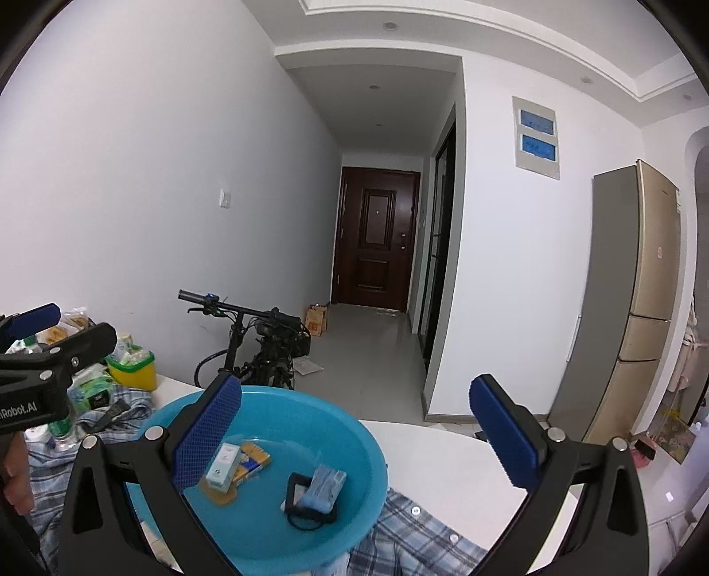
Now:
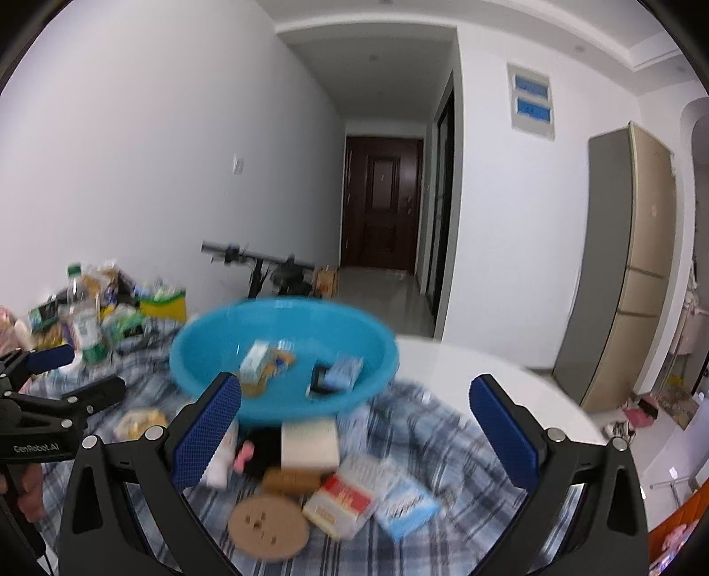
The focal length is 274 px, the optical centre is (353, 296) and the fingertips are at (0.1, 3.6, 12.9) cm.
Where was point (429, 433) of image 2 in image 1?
[417, 559]
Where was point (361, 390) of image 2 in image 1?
[341, 541]
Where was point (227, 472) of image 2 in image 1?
out of view
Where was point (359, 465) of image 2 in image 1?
out of view
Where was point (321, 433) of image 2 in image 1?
out of view
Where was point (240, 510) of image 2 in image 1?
out of view
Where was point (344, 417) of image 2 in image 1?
[320, 570]
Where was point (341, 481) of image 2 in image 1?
out of view
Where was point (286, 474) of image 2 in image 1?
out of view
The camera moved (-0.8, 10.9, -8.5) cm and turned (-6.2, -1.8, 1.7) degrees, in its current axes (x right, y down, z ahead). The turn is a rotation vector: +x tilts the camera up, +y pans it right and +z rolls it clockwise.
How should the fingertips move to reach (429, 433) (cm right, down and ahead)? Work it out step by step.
Same point in image 1: (417, 559)
Lens distortion: too large to triangulate
Depth by eye ≈ 30.8 cm
Right of the camera ≈ 9.8 cm
Down from the camera ≈ 17.6 cm
Offset = (right, down, depth) − fingertips = (9.8, 17.6, 30.8) − (0.1, 3.6, 12.9) = (9.7, 14.0, 17.9) cm
Between the fingers? no
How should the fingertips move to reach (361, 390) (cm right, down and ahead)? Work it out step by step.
Same point in image 1: (341, 541)
Lens distortion: too large to triangulate
Depth by eye ≈ 28.6 cm
Right of the camera ≈ 0.9 cm
Down from the camera ≈ 10.3 cm
Offset = (right, down, depth) − fingertips = (0.9, 10.3, 28.6) − (0.1, 3.6, 12.9) = (0.8, 6.7, 15.7) cm
Between the fingers? no
